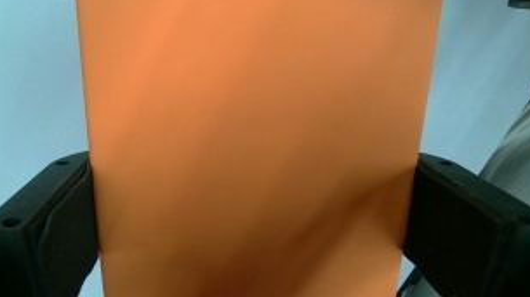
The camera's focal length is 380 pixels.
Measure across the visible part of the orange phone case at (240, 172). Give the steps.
Actual size ≈ 6.9 cm
Endpoints: (94, 172), (412, 172)
Apparent size = 412 - 94 = 318 px
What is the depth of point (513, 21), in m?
0.226
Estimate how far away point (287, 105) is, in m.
0.077
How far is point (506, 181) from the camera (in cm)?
30.3
